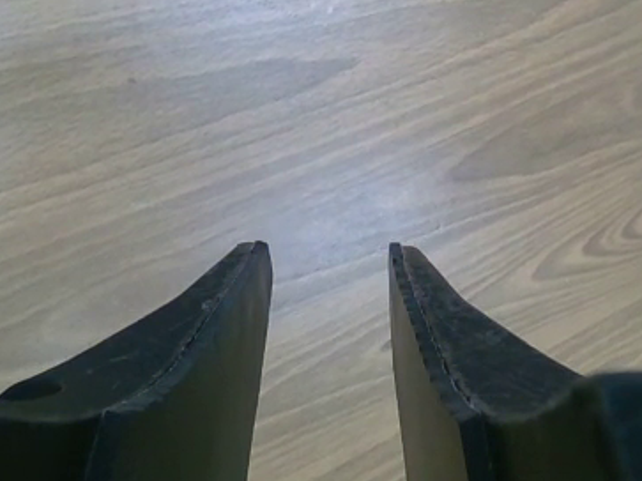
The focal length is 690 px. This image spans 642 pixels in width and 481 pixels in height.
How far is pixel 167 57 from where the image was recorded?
0.850ft

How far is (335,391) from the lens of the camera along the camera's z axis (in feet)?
1.041

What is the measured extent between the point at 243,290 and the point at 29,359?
0.177m

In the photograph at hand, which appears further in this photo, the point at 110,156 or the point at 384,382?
the point at 384,382

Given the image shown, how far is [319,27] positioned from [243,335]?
19.6cm

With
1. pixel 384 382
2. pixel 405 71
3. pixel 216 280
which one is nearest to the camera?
pixel 216 280

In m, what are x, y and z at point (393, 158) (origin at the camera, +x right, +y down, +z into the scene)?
(0.033, -0.037, 0.307)

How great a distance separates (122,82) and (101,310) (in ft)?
0.282

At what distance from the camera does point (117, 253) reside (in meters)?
0.266

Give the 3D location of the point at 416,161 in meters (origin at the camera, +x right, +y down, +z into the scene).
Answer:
(0.044, -0.036, 0.312)

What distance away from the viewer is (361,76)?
29.3 cm

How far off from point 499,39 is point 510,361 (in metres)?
0.269

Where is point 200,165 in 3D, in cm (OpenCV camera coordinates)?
(-4.7, -3.0, 27.3)

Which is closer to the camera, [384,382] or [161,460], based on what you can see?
[161,460]

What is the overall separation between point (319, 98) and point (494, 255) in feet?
0.399

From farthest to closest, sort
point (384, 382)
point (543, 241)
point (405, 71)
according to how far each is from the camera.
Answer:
1. point (543, 241)
2. point (384, 382)
3. point (405, 71)

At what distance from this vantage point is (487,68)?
31.8 centimetres

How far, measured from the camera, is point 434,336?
91 mm

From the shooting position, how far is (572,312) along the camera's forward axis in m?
0.369

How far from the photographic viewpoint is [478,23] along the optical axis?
0.312m

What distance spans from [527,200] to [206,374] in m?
0.283

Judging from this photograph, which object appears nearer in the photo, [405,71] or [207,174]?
[207,174]

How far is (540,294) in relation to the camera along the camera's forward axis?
0.358m
